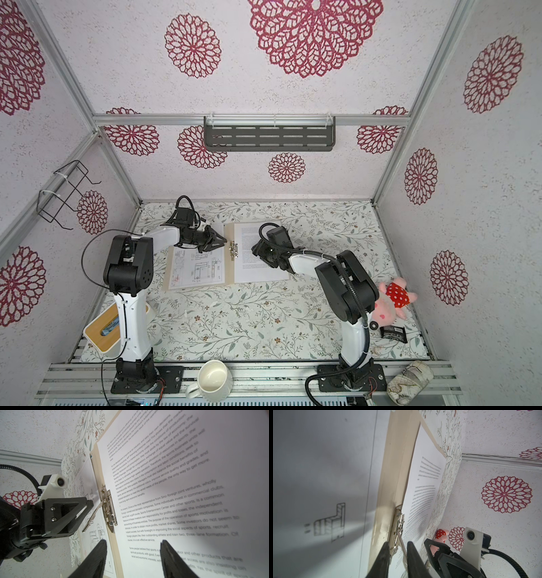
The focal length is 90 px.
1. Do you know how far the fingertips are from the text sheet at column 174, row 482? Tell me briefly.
Around 7.9 centimetres to the text sheet at column 174, row 482.
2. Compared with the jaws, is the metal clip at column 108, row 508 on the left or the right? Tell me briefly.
left
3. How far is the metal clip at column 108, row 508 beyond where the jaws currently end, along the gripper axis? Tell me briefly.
That'd be 10.4 centimetres.
